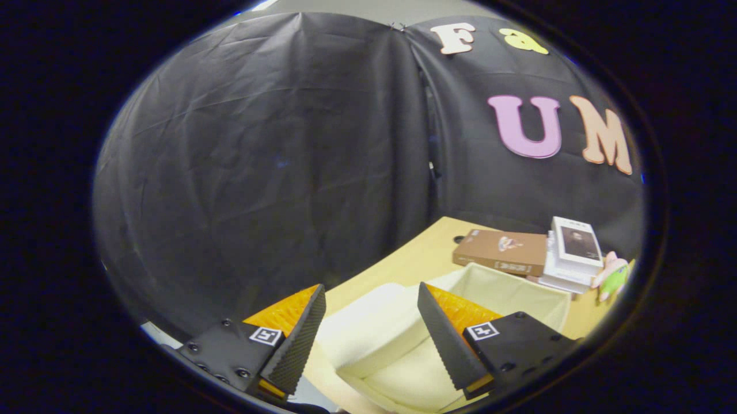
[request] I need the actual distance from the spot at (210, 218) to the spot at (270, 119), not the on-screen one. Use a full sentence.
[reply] The 3D distance between the spot at (210, 218) and the spot at (270, 119) comes to 36.3 cm.
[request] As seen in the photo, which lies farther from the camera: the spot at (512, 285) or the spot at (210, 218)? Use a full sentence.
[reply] Comparing the spot at (210, 218) and the spot at (512, 285), the more distant object is the spot at (210, 218).
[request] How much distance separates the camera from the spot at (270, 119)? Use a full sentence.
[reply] As far as I can tell, the spot at (270, 119) is 42.0 cm from the camera.
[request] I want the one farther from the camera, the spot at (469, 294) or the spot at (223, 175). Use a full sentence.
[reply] When the spot at (469, 294) and the spot at (223, 175) are compared by camera distance, the farther is the spot at (223, 175).
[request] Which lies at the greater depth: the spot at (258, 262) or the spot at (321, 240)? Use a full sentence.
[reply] Between the spot at (258, 262) and the spot at (321, 240), the more distant from the lens is the spot at (321, 240).
